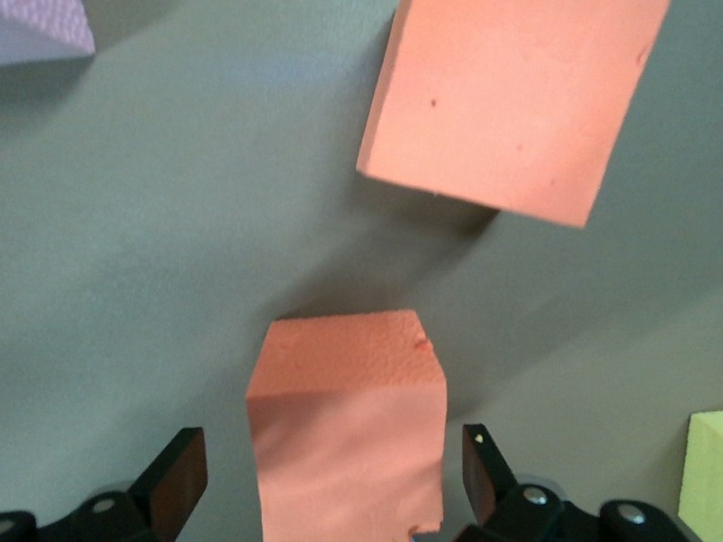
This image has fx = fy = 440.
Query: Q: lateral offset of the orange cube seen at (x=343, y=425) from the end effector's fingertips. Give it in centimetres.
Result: right 0.5 centimeters
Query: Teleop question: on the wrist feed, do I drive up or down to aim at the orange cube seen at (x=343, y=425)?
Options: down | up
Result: up
